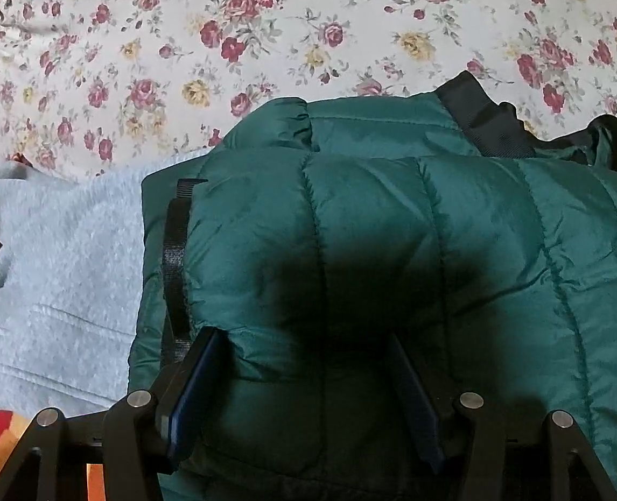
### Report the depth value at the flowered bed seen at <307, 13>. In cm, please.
20.7

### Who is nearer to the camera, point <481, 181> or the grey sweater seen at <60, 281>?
point <481, 181>

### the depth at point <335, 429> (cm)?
9.2

